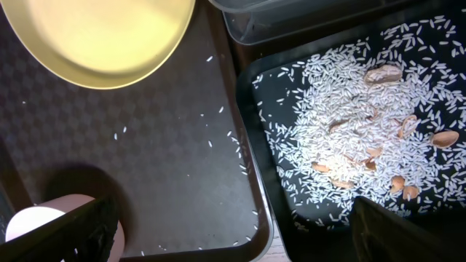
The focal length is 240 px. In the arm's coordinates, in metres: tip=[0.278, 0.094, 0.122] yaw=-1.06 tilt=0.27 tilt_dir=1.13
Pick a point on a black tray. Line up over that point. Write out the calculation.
Black tray: pixel (325, 244)
Where the gripper would land: (252, 143)
Offset right in the image ≈ 0.072 m
Offset up in the image ≈ -0.102 m
Image right, in the arm's axes = (cos(yaw), sin(yaw)) = (cos(-1.06), sin(-1.06)) = (0.489, -0.872)
Image up, in the arm's axes = (-sin(yaw), cos(yaw)) = (0.872, 0.489)
Move = offset right · image right + offset up · image up = 0.072 · (0.489, -0.872) + (-0.102) · (0.872, 0.489) = (-0.054, -0.113) m
Goal = tip + move = (0.278, 0.094) + (-0.054, -0.113) = (0.224, -0.019) m
Distance to move = √((-0.054)² + (-0.113)²) = 0.125 m
Lined up already (within 0.02 m)? 0.125 ≥ 0.02, so no
